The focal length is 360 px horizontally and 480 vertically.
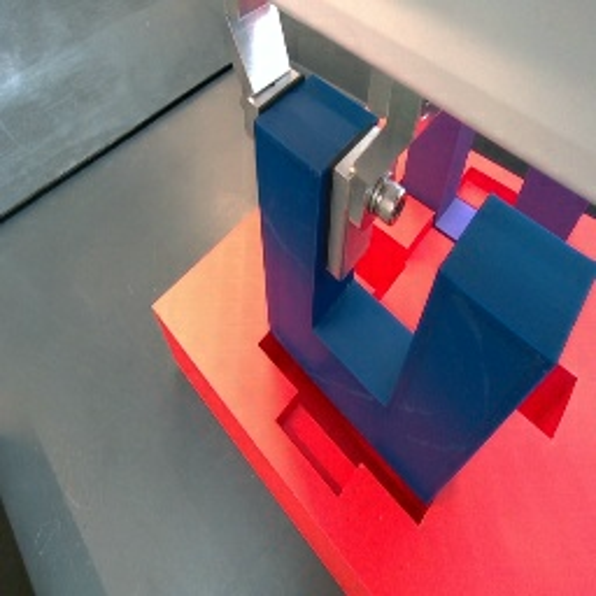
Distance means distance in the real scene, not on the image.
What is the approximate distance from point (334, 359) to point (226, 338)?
6.9 centimetres

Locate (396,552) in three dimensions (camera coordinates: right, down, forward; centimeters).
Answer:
(4.5, 8.1, 15.2)

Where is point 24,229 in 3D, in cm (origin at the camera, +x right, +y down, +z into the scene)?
(-24.9, -4.8, 33.5)

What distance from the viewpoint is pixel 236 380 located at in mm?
194

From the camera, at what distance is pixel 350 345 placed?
16.5 cm

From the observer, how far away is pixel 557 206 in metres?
0.196

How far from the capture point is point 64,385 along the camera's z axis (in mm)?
258

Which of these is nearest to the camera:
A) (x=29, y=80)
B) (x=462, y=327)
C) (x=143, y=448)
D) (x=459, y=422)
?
(x=462, y=327)

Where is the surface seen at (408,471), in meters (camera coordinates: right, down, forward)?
(0.053, 0.059, 0.163)

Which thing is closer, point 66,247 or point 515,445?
point 515,445

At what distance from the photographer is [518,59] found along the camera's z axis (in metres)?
0.058

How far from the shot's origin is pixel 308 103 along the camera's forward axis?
12.9cm

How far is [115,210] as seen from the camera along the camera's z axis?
0.341 metres

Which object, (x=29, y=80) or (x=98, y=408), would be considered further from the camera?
(x=29, y=80)

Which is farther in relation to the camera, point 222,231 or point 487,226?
point 222,231

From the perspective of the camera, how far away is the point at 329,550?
6.64 inches

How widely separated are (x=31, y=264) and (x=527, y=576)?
379mm

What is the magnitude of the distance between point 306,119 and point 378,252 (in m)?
0.142

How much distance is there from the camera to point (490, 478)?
0.539ft

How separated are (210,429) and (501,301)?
0.192 m

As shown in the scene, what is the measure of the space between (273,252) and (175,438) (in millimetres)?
132

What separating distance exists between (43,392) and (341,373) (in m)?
0.219

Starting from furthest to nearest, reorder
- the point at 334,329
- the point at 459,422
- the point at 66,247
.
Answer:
the point at 66,247, the point at 334,329, the point at 459,422
